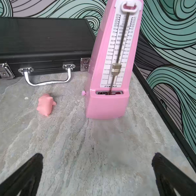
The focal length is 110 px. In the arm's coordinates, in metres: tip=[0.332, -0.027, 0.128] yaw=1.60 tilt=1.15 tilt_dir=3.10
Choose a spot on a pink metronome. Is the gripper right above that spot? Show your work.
Pink metronome: at (112, 59)
Spot straight below the gripper: (85, 176)
Offset right in the image ≈ 0.027 m
Offset up in the image ≈ 0.140 m
Image right, in the arm's axes = (cos(yaw), sin(yaw)) = (cos(1.60), sin(1.60)) = (-0.029, 1.000)
Image up, in the arm's axes = (-sin(yaw), cos(yaw)) = (-1.000, -0.029)
Move = offset right × image right + offset up × image up = 0.027 × (-0.029, 1.000) + 0.140 × (-1.000, -0.029) = (-0.141, 0.023) m
Target = tip + move = (0.332, -0.027) + (-0.141, 0.023) = (0.191, -0.004) m
Length of the move = √((-0.141)² + 0.023²) = 0.143 m
Lined up (within 0.02 m)? 0.143 ≥ 0.02, so no
